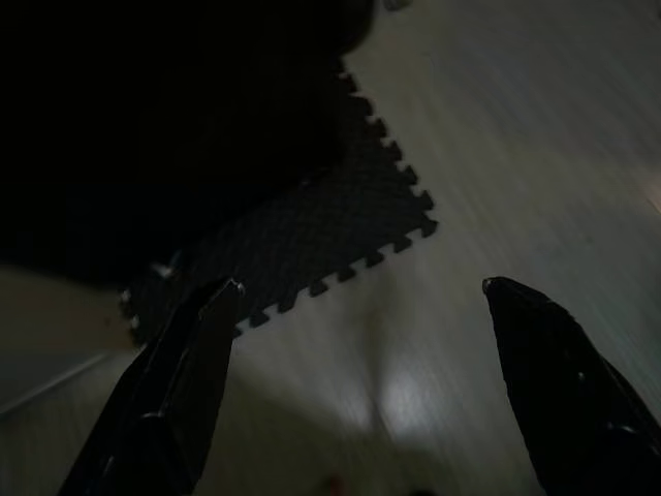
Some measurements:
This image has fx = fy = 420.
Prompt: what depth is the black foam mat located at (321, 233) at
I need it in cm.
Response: About 74.9cm

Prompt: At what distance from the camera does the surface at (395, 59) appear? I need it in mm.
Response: About 849mm

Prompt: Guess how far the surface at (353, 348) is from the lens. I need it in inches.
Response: About 27.7in

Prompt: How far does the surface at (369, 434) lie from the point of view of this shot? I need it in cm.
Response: About 66.6cm

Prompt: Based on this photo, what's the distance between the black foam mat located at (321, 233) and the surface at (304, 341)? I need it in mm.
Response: About 191mm

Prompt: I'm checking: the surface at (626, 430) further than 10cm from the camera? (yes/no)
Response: No

